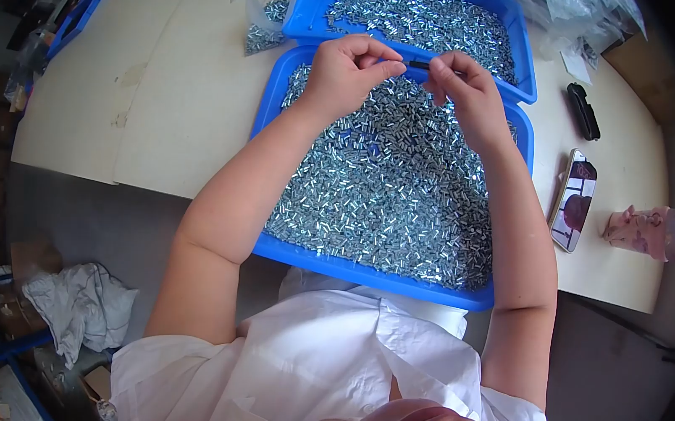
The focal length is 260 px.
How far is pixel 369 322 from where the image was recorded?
255 mm

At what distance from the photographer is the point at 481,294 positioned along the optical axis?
30.4 cm

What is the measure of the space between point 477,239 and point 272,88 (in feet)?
1.11

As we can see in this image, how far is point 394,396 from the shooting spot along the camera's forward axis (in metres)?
0.17

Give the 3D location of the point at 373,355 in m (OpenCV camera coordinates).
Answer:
(0.036, 0.134, 0.214)

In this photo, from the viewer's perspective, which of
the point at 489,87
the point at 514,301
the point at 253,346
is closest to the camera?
the point at 253,346

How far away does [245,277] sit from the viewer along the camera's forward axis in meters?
1.05

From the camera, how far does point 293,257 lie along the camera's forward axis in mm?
332

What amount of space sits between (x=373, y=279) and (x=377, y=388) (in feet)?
0.51

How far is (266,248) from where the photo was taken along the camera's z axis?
0.34 metres

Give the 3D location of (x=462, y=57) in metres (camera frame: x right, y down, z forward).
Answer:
(0.130, -0.157, 0.208)

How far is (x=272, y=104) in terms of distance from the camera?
1.056 ft

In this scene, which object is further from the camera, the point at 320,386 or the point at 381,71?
the point at 381,71

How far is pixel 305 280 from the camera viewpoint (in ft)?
1.46

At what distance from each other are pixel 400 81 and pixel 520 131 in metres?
0.19

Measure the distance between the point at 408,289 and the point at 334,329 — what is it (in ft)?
0.41

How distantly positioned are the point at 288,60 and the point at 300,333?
34.1 cm

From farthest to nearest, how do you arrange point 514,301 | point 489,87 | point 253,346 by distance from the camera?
point 514,301 → point 489,87 → point 253,346

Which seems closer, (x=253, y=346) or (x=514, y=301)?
(x=253, y=346)

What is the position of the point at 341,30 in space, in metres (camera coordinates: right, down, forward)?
(0.013, -0.284, 0.337)

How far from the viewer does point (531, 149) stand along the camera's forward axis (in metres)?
0.29

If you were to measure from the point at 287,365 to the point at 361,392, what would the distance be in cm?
6.4

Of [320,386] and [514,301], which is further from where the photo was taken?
[514,301]
